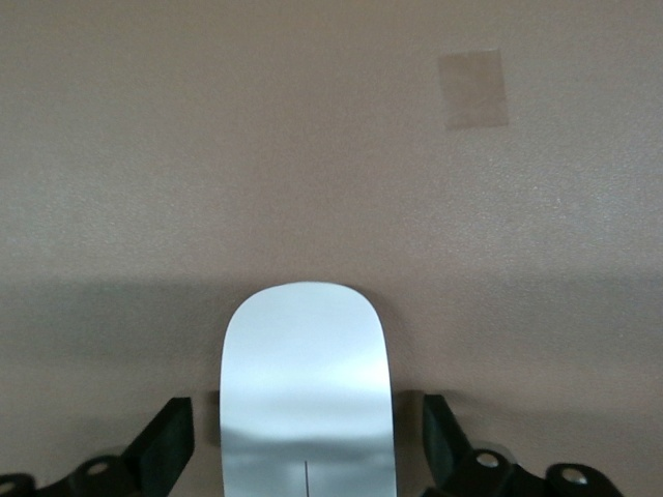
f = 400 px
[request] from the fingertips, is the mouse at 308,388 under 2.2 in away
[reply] yes
